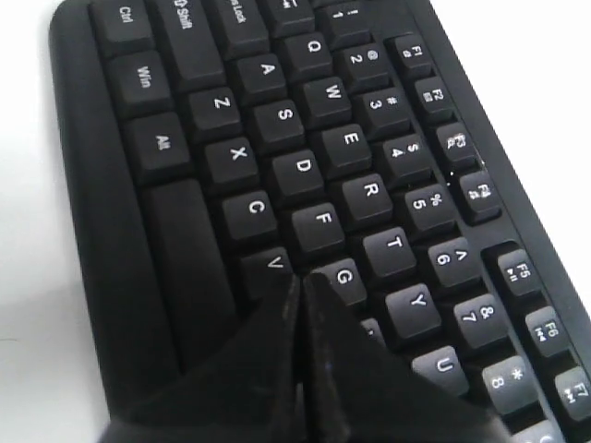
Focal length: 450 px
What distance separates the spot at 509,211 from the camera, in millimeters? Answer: 156 millimeters
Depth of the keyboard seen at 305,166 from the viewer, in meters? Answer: 0.147 meters
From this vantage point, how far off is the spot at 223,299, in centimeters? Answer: 13.0 centimeters
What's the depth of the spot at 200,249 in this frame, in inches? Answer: 5.3 inches
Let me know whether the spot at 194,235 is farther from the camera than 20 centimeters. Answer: nope
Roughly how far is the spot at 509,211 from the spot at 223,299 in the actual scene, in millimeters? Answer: 100 millimeters
